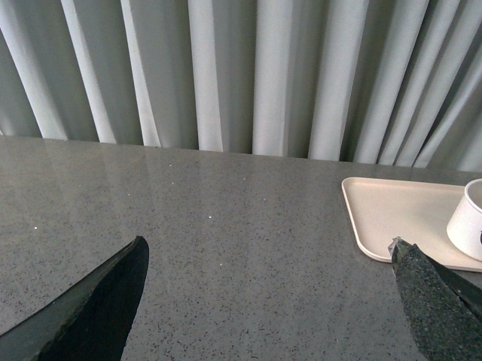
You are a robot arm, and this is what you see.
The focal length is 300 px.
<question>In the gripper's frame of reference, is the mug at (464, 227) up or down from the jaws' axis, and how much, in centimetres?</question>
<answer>Shift 18.5 centimetres down.</answer>
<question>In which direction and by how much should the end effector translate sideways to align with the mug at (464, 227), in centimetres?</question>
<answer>Roughly 29.8 centimetres right.</answer>
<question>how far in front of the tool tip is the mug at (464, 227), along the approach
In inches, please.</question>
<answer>About 9.7 inches along the axis.</answer>
